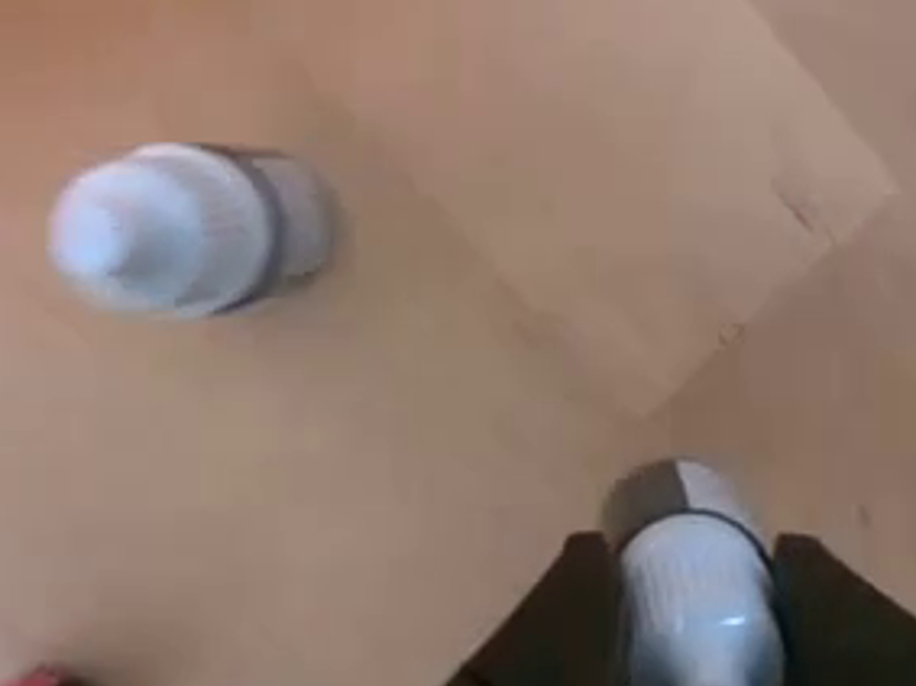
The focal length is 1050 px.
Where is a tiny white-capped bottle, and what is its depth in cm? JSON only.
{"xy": [195, 224], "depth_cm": 9.9}
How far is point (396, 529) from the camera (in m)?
0.147
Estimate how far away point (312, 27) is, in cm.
13.3
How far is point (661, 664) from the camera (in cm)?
9.2
